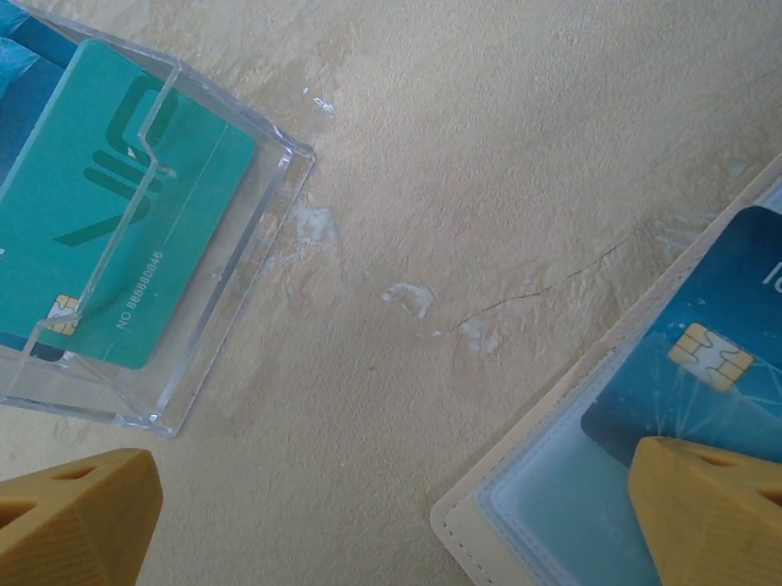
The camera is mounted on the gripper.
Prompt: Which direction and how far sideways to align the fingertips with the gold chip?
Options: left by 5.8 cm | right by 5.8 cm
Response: right by 5.8 cm

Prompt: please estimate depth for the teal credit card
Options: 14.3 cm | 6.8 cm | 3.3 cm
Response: 14.3 cm

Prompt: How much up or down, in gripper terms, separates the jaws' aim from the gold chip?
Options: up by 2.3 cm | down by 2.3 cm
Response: up by 2.3 cm

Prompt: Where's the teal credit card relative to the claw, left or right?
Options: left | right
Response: left

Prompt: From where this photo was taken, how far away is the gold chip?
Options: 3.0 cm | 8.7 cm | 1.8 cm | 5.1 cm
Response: 8.7 cm

